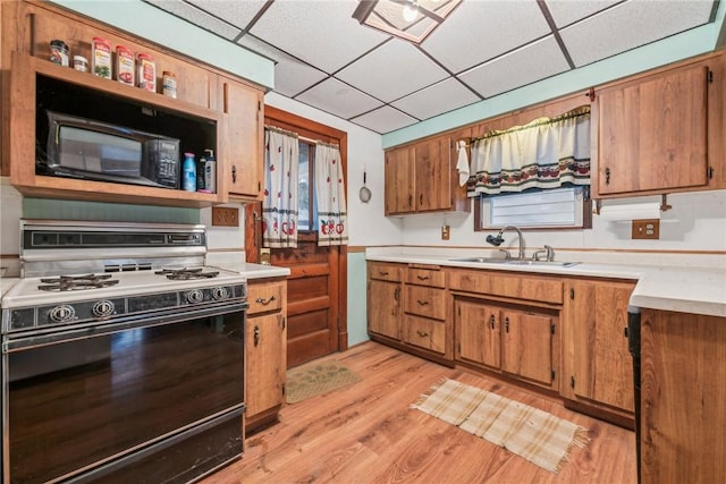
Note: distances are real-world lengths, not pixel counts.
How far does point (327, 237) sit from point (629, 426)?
2.45 meters

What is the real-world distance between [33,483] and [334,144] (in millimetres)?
2779

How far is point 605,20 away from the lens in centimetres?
173

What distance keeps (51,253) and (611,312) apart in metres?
2.99

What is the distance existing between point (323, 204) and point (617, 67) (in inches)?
93.1

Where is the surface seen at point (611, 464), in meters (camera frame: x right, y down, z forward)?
(1.22, 1.09, 1.50)

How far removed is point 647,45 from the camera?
1923 mm

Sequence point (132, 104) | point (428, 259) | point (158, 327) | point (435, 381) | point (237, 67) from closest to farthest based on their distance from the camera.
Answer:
point (158, 327) → point (132, 104) → point (237, 67) → point (435, 381) → point (428, 259)

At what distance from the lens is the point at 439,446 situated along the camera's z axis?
65.1 inches

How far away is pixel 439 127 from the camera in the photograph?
3.05 m

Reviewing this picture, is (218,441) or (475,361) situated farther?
(475,361)

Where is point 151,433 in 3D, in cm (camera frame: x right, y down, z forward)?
(-87, 79, 126)

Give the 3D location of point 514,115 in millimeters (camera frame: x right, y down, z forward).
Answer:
(1279, -1073, 2586)

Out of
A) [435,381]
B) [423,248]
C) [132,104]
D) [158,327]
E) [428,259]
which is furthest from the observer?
[423,248]

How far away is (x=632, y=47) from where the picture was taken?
195 cm

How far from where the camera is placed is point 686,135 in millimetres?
1760

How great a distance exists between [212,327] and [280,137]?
66.2 inches

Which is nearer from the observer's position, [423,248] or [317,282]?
[317,282]

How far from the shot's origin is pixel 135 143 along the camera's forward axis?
153cm

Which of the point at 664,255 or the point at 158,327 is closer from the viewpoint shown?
the point at 158,327

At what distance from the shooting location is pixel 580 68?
2201mm

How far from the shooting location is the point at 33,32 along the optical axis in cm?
135

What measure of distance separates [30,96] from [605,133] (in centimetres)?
303
